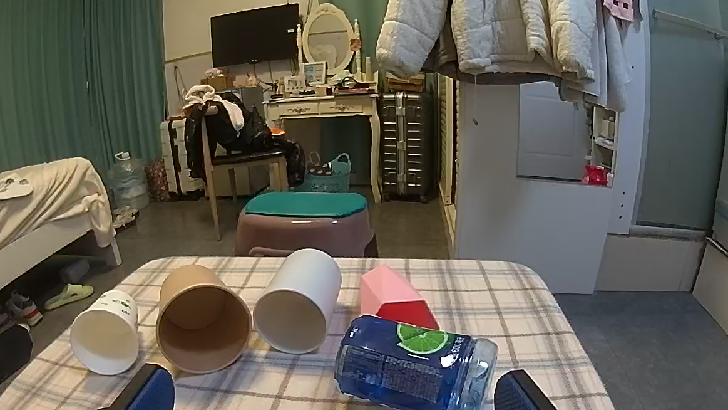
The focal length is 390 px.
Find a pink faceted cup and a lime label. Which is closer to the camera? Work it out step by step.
Pink faceted cup: at (396, 304), depth ~ 31.8 cm
Lime label: at (418, 379), depth ~ 24.4 cm
Comparison: 24.4 < 31.8
Closer to the camera: lime label
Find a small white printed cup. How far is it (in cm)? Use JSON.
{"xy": [106, 332], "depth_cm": 32.0}
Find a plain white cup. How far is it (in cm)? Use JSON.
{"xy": [297, 307], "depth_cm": 34.2}
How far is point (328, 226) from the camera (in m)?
0.860
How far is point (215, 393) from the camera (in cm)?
31.1
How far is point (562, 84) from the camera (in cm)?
100.9
